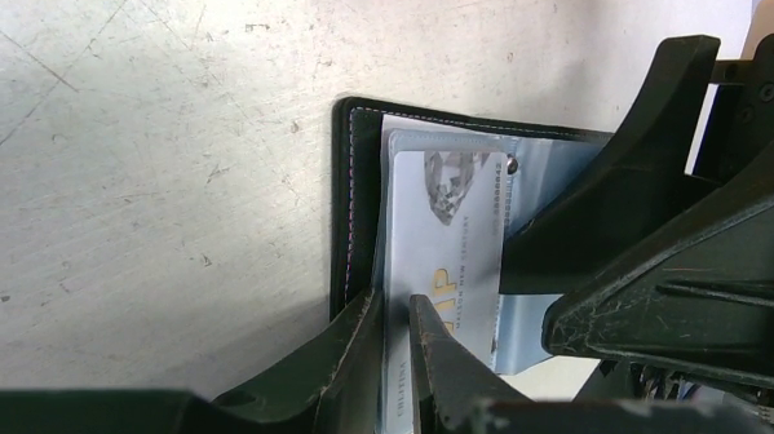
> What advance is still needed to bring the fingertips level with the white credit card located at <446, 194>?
Still 2.8 cm.
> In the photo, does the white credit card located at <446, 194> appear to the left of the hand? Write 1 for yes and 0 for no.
0
